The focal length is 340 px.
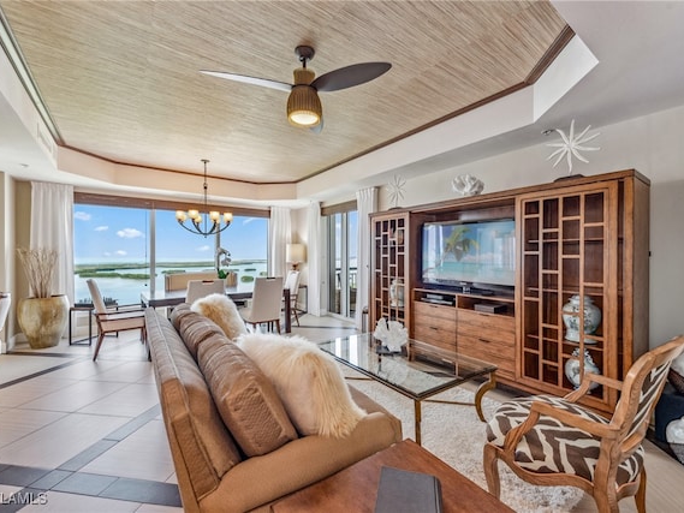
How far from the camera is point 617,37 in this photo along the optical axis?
166cm

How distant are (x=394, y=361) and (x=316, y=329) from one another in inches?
123

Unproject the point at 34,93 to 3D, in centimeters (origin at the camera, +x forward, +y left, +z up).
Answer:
(290, 260, 139)

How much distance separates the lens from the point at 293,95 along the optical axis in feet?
6.95

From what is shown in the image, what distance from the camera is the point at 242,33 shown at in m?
2.12

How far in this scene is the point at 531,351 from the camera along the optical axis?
2830 millimetres

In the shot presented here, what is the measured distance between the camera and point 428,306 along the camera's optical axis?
3.78 metres

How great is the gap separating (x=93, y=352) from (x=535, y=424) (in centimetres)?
495

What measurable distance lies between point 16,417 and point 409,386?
2960 mm

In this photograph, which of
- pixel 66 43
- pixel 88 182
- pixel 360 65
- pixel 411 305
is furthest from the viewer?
pixel 88 182

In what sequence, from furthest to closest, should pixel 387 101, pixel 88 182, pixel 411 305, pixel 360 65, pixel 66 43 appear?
1. pixel 88 182
2. pixel 411 305
3. pixel 387 101
4. pixel 66 43
5. pixel 360 65

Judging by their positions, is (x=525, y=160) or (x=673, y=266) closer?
(x=673, y=266)

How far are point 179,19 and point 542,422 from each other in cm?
294

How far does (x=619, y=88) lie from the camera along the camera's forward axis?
2.13m

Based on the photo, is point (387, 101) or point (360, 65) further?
point (387, 101)

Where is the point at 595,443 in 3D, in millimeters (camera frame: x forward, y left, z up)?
(1432, -1102, -813)

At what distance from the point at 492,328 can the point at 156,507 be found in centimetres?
277

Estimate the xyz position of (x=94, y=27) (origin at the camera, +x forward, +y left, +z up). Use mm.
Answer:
(2085, 1511, 1405)

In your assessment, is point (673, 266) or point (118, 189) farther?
point (118, 189)

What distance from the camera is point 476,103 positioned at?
120 inches

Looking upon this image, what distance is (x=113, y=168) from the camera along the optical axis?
514 centimetres

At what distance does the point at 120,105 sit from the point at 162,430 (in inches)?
112

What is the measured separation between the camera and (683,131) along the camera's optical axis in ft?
7.70
